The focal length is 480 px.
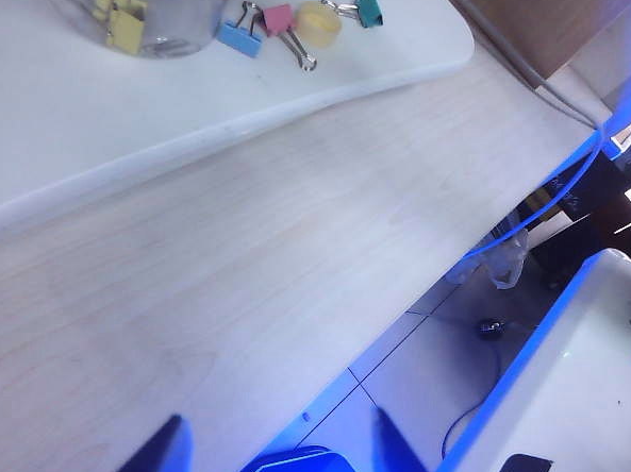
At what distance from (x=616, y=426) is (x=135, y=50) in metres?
0.409

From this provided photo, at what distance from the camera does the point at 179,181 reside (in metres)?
0.314

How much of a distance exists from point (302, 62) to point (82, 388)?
9.28 inches

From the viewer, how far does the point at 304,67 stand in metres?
0.327

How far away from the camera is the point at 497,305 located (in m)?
1.404

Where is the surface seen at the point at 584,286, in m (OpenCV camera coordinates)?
(0.240, 0.045, 0.428)

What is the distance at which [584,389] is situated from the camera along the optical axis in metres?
0.352

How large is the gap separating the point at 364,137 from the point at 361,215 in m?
0.081

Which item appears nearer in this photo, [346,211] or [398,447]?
[398,447]

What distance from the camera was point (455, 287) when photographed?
53.80 inches

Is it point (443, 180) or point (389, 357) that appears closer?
point (443, 180)

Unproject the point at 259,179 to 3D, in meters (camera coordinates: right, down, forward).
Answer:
(-0.040, -0.040, 0.342)

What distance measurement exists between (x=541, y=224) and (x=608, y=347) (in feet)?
4.137

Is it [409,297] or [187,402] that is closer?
[187,402]

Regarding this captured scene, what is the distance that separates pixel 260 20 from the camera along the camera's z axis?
325mm

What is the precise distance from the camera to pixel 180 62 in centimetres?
28.3

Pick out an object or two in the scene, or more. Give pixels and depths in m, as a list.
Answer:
- box (175, 23): 0.294 m

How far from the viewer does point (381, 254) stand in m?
0.358
